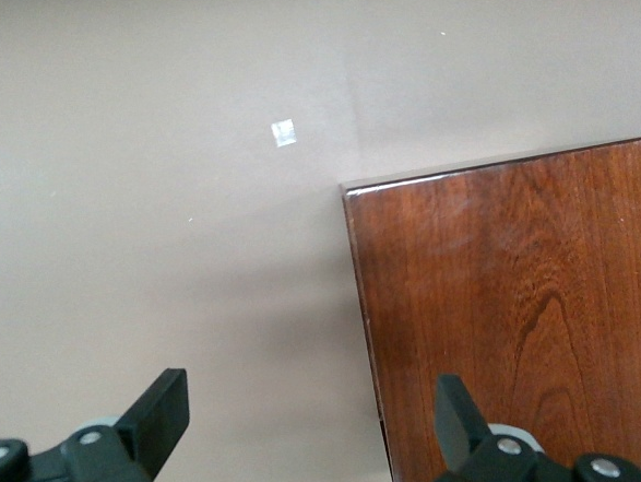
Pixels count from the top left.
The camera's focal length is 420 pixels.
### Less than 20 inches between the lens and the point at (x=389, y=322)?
yes

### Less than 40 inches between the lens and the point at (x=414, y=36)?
yes

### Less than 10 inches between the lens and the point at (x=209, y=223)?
no

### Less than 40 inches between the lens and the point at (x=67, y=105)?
yes

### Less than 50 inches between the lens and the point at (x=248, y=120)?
yes

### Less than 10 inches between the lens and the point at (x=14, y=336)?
no

